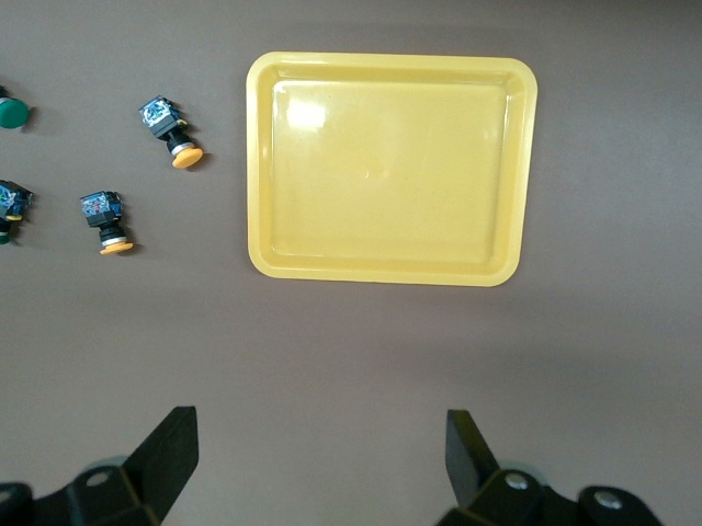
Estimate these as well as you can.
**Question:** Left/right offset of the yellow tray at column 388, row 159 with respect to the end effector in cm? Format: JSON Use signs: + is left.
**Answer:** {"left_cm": -5.8}

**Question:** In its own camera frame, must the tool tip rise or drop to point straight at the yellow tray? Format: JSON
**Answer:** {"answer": "up"}

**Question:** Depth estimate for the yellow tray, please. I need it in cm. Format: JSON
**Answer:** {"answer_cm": 52.7}

